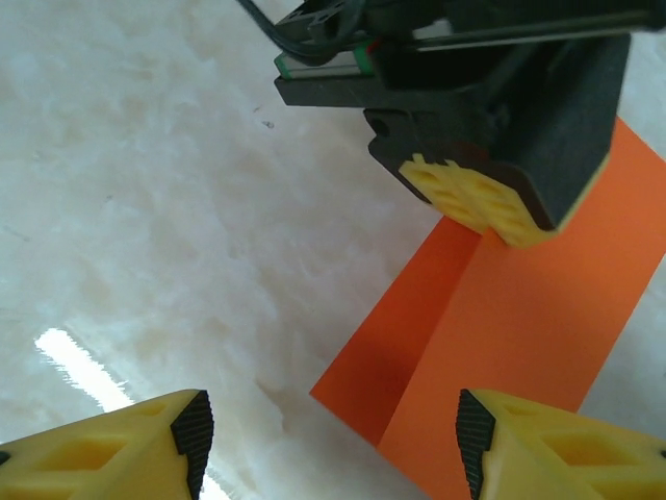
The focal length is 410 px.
Determine whether the orange-red paper seen at (x=531, y=323) is within 180 mm of the end-effector fingertips. True or false?

true

